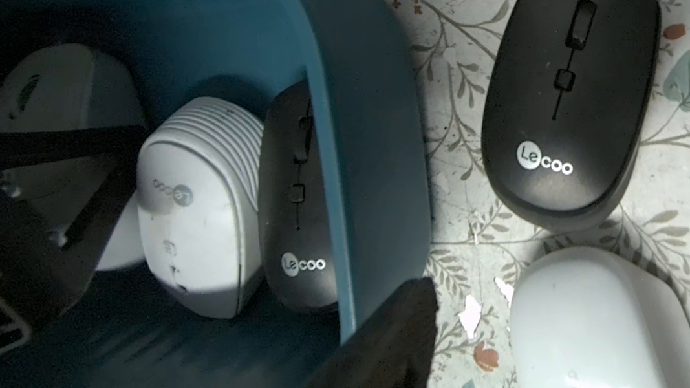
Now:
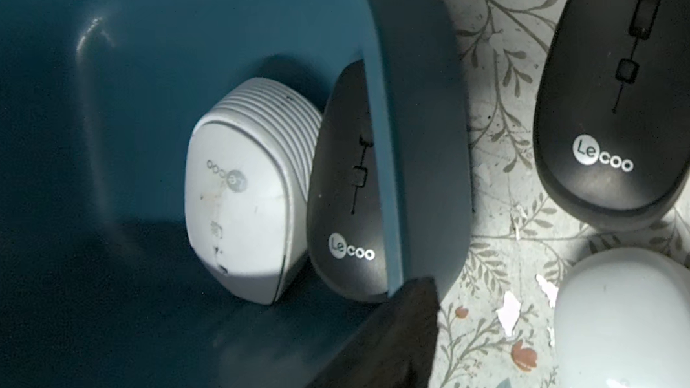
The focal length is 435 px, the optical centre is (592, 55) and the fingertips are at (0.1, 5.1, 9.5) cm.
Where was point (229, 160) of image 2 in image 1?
[173, 176]
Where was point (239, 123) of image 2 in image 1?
[182, 140]
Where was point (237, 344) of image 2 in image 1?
[198, 361]
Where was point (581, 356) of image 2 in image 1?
[535, 353]
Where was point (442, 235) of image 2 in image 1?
[397, 243]
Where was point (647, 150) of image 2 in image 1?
[586, 154]
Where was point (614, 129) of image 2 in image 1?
[554, 134]
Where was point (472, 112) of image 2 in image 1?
[428, 123]
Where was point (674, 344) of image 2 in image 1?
[621, 338]
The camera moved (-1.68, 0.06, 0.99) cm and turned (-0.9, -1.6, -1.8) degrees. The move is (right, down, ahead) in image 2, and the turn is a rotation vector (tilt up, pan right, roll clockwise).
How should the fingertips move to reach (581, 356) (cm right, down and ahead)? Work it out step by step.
Same point in image 1: (535, 353)
Lens distortion: small
With the camera's turn undone = (535, 353) rotated by (0.9, 1.6, 1.8) degrees = (539, 340)
Shift in x = 539 - 581 = -42 px
Pixels from centre = 539 - 592 = -53 px
Depth = (focal length × move right - pixels from centre × move ahead) / shift = (435 × (-1.68) - (-53) × 0.99) / (-42) = (-730.8 - (-52.47)) / (-42) = -678.33 / (-42) = 16.2 cm
Right of the camera ≈ -0.4 cm
Down from the camera ≈ 10.5 cm
Offset = (right, down, depth) - fingertips = (-0.4, 10.5, 16.2) - (0.1, 5.1, 9.5) = (-0.5, 5.4, 6.7) cm
Between the fingers? no
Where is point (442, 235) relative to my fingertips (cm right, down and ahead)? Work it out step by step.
Same point in image 1: (397, 243)
Lens distortion: small
With the camera's turn undone = (397, 243) rotated by (0.9, 1.6, 1.8) degrees = (407, 227)
Shift in x = 407 - 442 = -35 px
Pixels from centre = 407 - 592 = -185 px
Depth = (focal length × move right - pixels from centre × move ahead) / shift = (435 × (-1.68) - (-185) × 0.99) / (-35) = (-730.8 - (-183.15)) / (-35) = -547.65 / (-35) = 15.6 cm
Right of the camera ≈ -5.4 cm
Down from the camera ≈ 6.1 cm
Offset = (right, down, depth) - fingertips = (-5.4, 6.1, 15.6) - (0.1, 5.1, 9.5) = (-5.5, 1.0, 6.1) cm
Between the fingers? no
